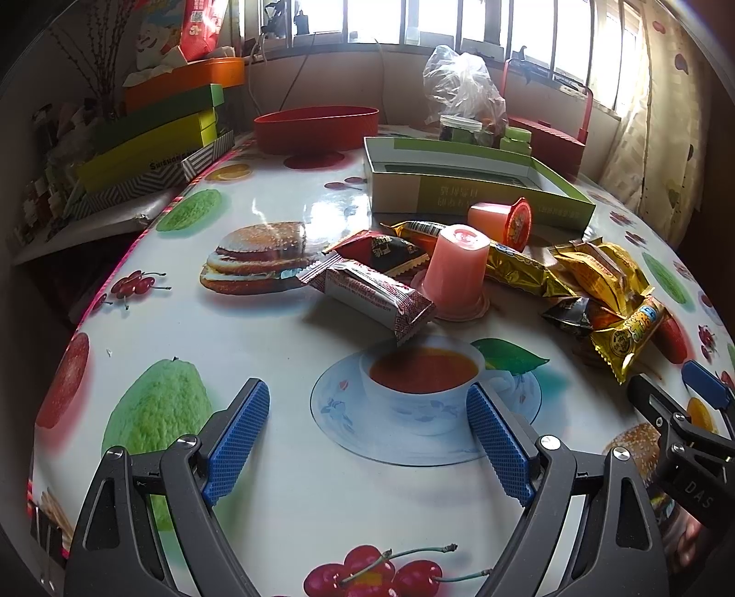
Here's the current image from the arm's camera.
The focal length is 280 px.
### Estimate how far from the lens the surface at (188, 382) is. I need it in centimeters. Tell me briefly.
It's about 12 centimetres away.

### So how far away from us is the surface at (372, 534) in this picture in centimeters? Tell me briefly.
Its depth is about 8 centimetres.

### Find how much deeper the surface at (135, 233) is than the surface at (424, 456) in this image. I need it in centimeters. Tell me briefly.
Approximately 18 centimetres.

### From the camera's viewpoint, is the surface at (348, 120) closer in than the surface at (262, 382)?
No

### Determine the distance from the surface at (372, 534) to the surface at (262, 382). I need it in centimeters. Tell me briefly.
I get 8 centimetres.

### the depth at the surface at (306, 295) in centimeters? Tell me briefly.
About 16 centimetres.

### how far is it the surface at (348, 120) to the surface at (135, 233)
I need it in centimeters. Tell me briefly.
I'd say 34 centimetres.

